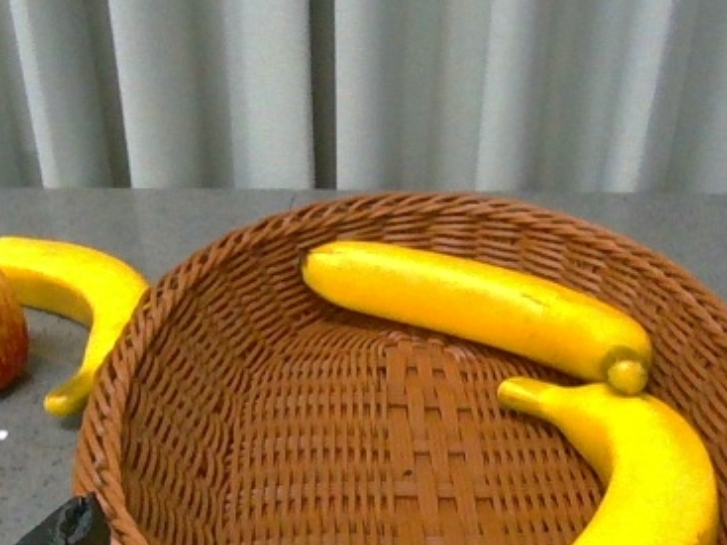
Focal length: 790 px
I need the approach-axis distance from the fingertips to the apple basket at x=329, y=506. 0.161 meters
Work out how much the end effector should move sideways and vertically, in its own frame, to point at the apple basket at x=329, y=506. 0.012 meters left, 0.147 meters down
